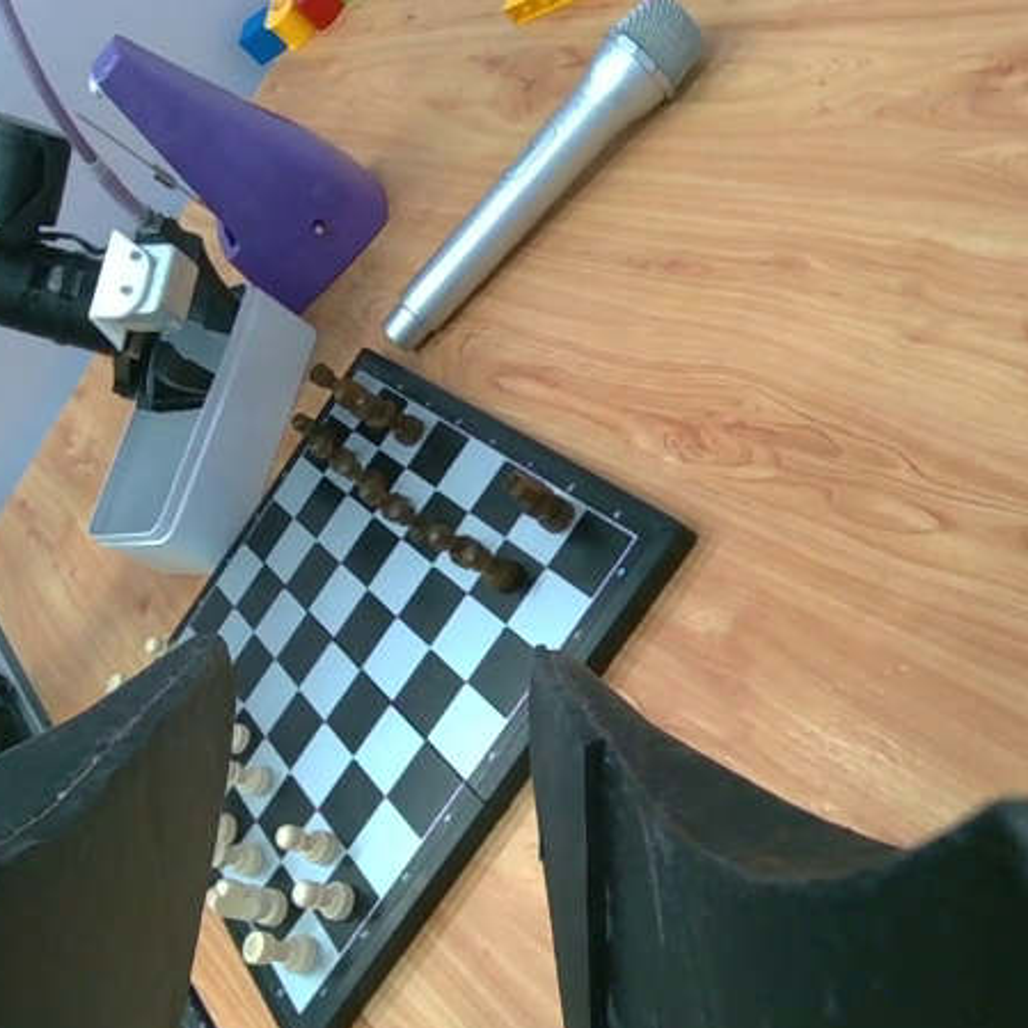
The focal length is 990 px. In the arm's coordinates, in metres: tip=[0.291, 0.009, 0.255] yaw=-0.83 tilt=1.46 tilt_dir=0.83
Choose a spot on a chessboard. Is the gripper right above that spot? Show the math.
Chessboard: pixel (381, 646)
Spot straight below the gripper: (876, 919)
Gap right in the image ≈ -0.202 m
Gap up in the image ≈ 0.152 m
Image right, in the arm's axes = (cos(yaw), sin(yaw)) = (cos(-0.83), sin(-0.83)) = (0.675, -0.738)
Image up, in the arm's axes = (-sin(yaw), cos(yaw)) = (0.738, 0.675)
Move = gap right × image right + gap up × image up = -0.202 × (0.675, -0.738) + 0.152 × (0.738, 0.675) = (-0.024, 0.252) m
Target = tip + move = (0.291, 0.009) + (-0.024, 0.252) = (0.267, 0.261) m
Length of the move = √((-0.024)² + 0.252²) = 0.253 m
Lined up (within 0.02 m)? 0.253 ≥ 0.02, so no
